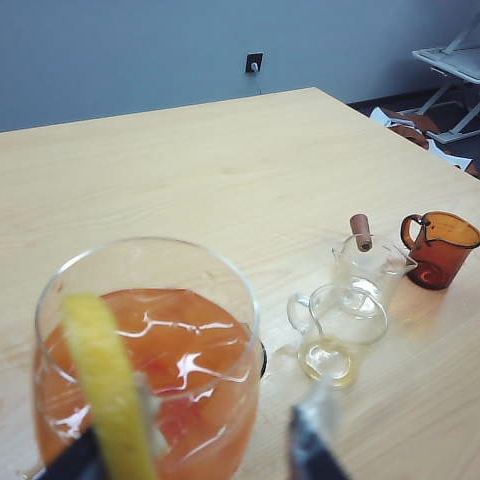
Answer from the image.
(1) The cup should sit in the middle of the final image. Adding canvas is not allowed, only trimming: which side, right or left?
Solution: left
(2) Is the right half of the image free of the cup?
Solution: no
